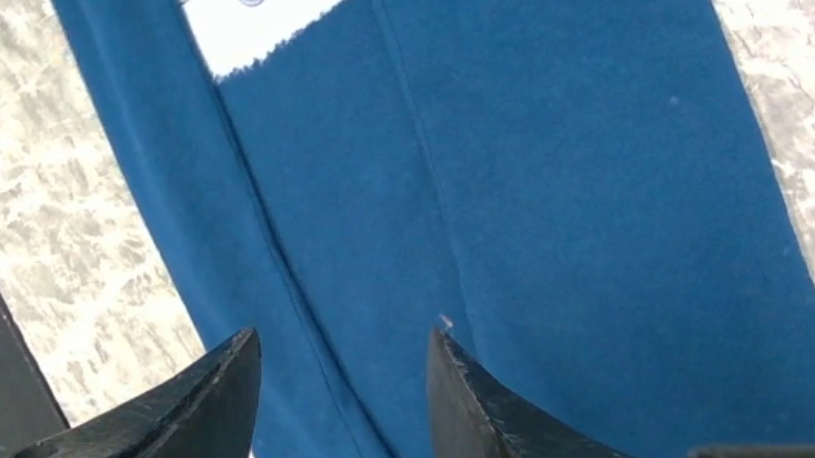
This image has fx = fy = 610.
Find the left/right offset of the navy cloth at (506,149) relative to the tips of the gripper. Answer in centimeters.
Right: 5.8 cm.
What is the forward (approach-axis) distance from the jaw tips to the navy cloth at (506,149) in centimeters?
9.6 cm.
